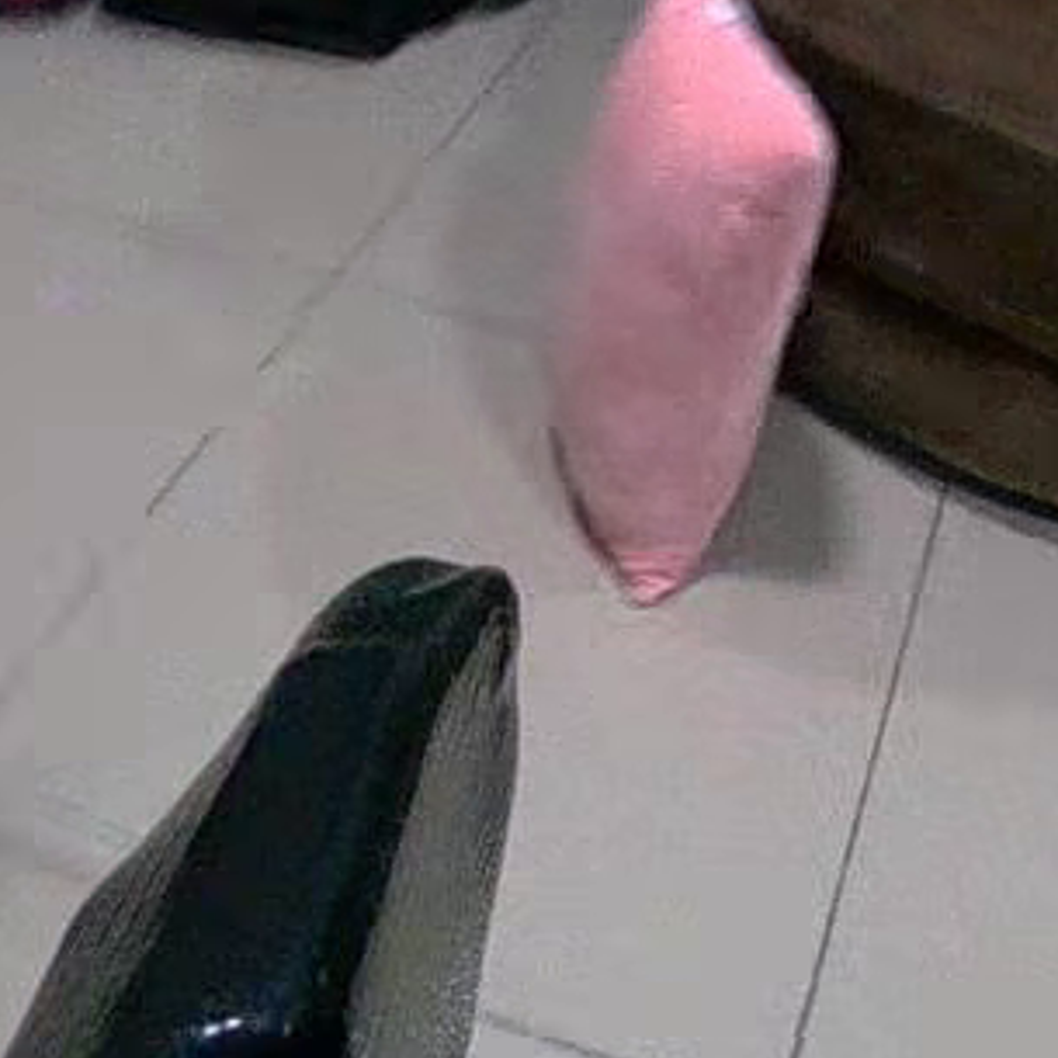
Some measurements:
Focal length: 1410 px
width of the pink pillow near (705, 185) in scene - 6 inches
